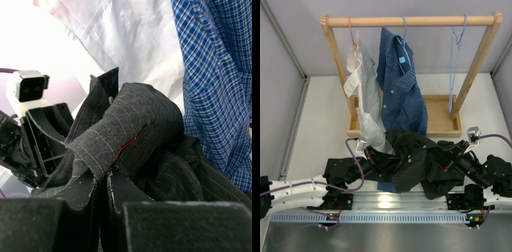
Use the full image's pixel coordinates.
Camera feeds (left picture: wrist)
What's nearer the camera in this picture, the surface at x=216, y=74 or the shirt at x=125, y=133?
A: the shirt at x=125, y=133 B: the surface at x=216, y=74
A

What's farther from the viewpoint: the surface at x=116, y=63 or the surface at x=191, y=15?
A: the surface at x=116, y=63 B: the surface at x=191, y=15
A

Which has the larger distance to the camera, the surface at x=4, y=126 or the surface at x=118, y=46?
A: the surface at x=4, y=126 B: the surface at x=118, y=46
B

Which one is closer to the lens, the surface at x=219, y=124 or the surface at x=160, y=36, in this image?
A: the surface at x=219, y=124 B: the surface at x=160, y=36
A

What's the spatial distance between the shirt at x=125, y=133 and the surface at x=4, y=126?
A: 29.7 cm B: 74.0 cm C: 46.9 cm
A

